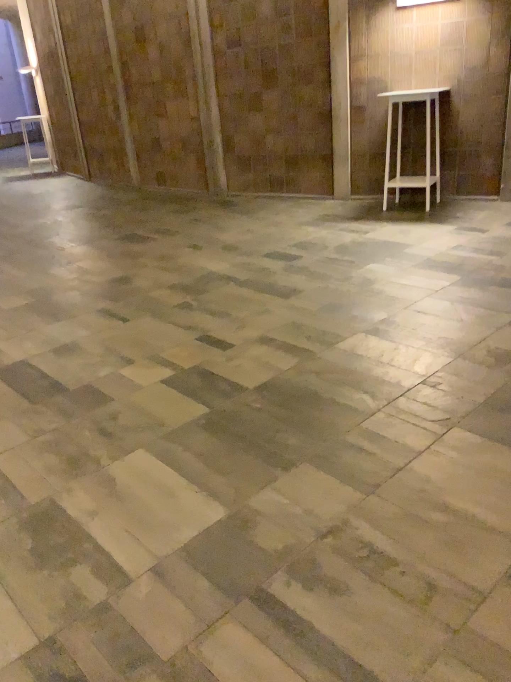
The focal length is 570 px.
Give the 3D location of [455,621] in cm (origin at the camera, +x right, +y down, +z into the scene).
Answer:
(54, 78, 153)

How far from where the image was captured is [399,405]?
257 centimetres

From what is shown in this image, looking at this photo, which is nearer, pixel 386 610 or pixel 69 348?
pixel 386 610

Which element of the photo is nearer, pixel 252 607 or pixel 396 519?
pixel 252 607

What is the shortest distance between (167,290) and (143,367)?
1.32m

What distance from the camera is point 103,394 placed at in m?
2.90

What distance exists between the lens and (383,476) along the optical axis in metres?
2.11

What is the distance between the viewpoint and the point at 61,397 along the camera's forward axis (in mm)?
2916

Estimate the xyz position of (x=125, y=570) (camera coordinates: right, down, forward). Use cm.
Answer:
(-41, 75, 180)

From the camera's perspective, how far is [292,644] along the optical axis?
1.50 m

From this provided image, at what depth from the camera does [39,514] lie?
208cm

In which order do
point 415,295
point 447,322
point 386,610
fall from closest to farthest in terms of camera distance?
point 386,610, point 447,322, point 415,295

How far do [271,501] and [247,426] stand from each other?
1.70 feet

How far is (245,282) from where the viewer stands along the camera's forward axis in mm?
4395

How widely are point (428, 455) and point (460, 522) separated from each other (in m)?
0.38

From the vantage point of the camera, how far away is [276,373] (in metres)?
2.95

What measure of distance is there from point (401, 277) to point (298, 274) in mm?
798

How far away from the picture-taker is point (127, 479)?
2225mm

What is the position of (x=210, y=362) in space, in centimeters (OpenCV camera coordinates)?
(-24, 16, 313)

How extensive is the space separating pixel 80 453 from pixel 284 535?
3.36 ft

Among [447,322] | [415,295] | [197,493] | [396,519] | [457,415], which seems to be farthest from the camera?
[415,295]

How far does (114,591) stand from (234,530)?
1.40 feet

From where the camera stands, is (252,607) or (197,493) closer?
(252,607)
